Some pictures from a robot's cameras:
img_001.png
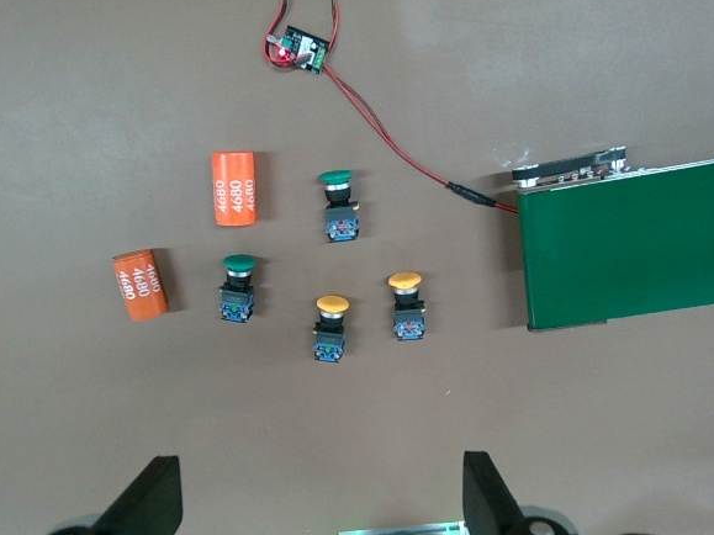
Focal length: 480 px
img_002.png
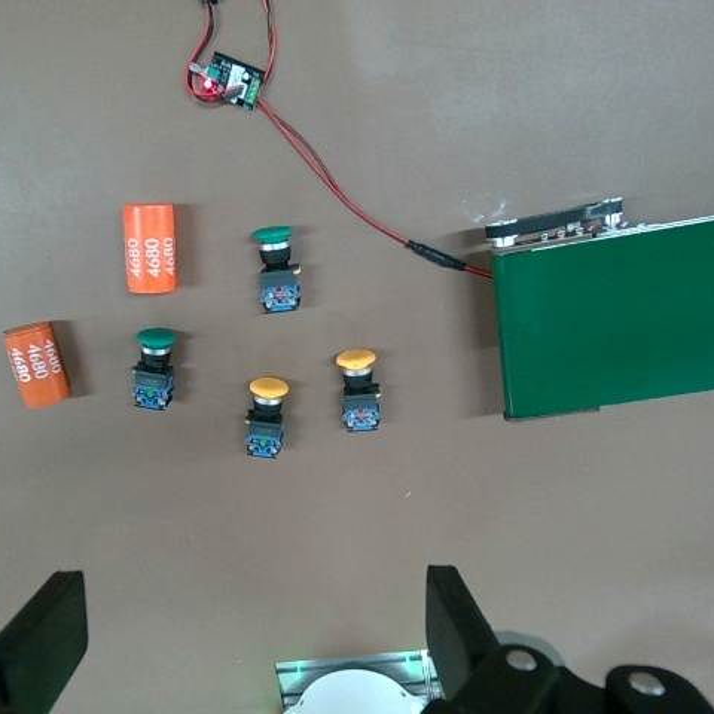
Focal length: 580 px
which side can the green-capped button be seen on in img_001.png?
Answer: left
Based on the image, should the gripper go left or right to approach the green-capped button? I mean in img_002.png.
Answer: left
